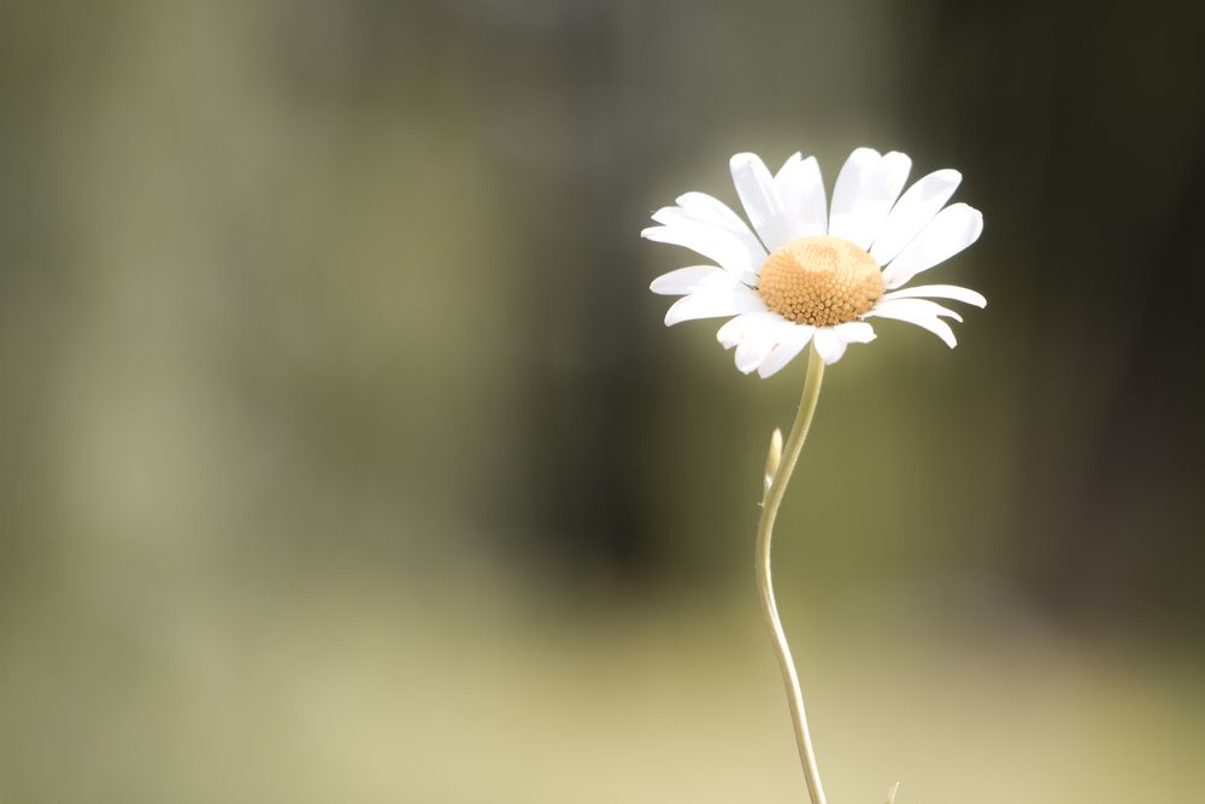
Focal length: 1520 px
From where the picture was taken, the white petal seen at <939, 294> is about 19cm away.
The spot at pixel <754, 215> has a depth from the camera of 21cm.
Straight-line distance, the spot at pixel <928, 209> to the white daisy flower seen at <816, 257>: 2cm.
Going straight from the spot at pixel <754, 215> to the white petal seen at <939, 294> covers 3cm.
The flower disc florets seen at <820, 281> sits 19cm from the camera.
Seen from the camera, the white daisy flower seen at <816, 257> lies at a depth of 19cm.
